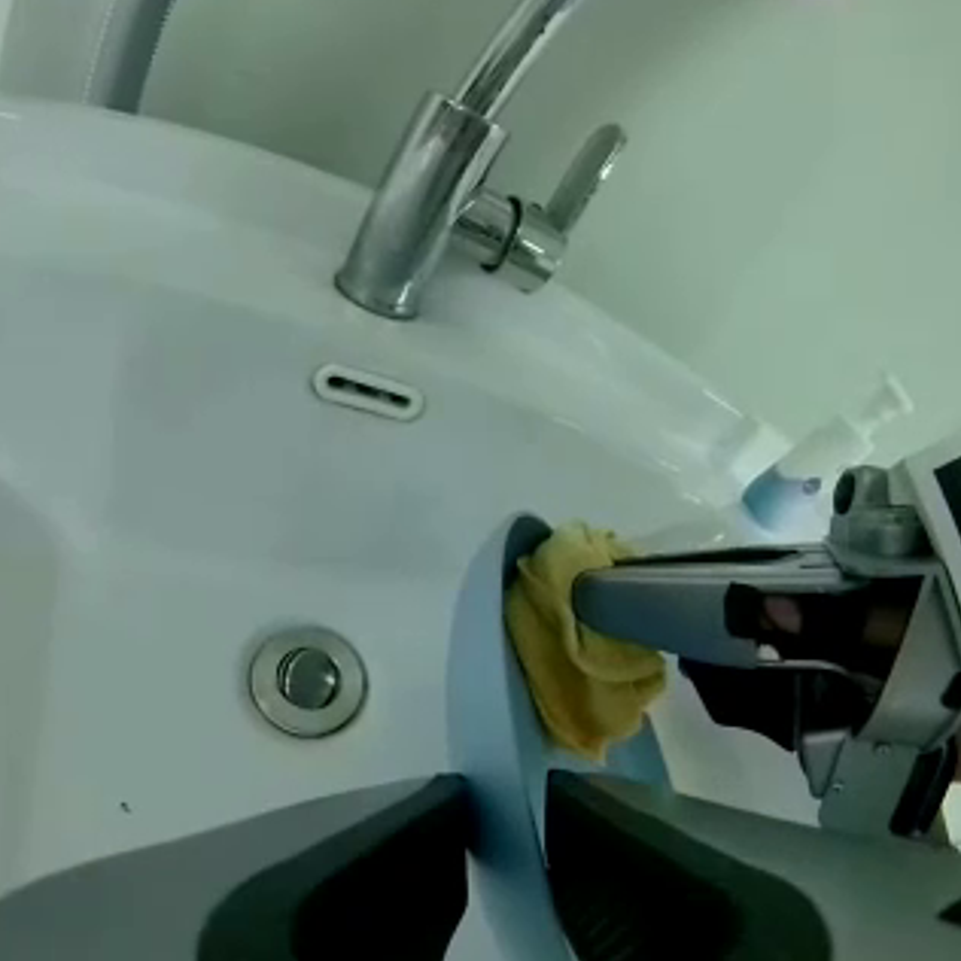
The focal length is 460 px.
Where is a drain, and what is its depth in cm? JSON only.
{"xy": [305, 673], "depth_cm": 23.1}
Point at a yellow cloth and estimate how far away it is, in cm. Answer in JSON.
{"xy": [585, 673], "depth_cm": 18.7}
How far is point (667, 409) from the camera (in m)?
0.377
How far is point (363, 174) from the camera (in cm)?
30.1
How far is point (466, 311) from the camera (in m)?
0.265
